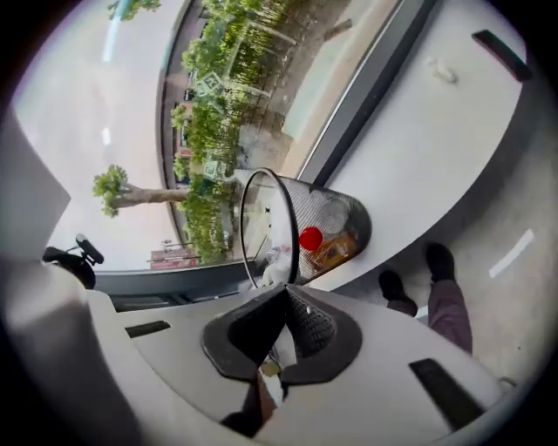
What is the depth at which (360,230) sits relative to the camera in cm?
24.1

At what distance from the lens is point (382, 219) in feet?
0.79

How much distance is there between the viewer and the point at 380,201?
9.61 inches

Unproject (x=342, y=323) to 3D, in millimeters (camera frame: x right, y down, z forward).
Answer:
(30, 52, 53)

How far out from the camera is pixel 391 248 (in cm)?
22.1

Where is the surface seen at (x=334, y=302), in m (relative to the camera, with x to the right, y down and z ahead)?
(0.034, 0.054, 0.076)

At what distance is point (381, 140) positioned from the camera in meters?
0.23

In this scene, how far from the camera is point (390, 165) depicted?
0.716 ft

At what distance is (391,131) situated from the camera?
20.2 centimetres

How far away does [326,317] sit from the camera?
0.06 metres

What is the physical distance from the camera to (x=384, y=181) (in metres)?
0.23
